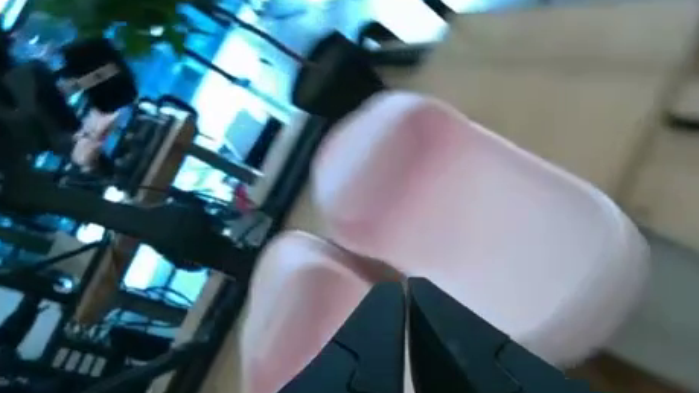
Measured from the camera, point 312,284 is 29 centimetres away.
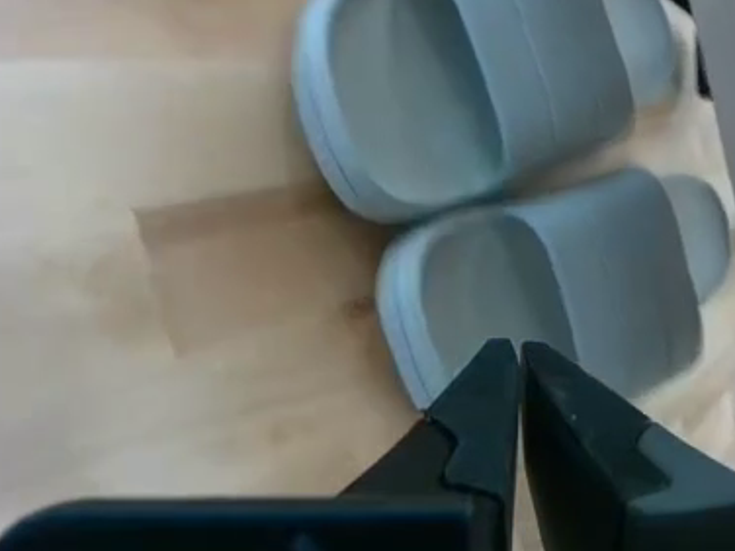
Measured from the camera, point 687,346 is 26 centimetres away.
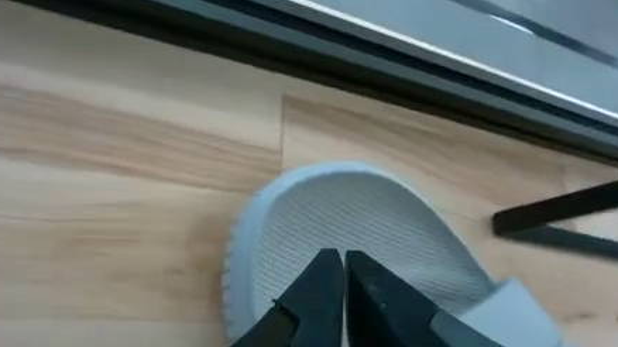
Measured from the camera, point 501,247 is 21 centimetres away.
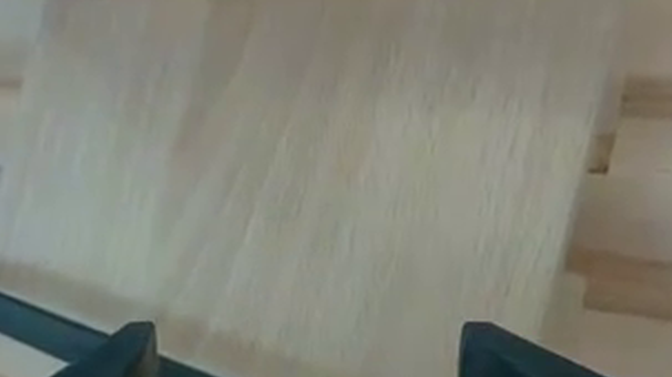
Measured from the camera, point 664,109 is 32 centimetres away.
